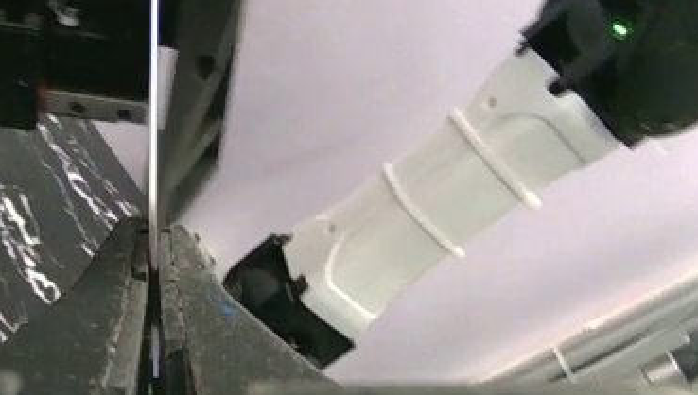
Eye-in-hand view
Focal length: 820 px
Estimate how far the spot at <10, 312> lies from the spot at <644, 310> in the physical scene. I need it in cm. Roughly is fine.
Best guess: 60 cm.
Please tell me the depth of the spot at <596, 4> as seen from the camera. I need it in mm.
Roughly 455 mm.
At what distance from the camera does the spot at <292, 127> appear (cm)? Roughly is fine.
Close to 81 cm.
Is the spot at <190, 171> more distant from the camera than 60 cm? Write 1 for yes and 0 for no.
0
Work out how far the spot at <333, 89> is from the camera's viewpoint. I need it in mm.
It's 794 mm away.
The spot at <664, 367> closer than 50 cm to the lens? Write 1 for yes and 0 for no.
0
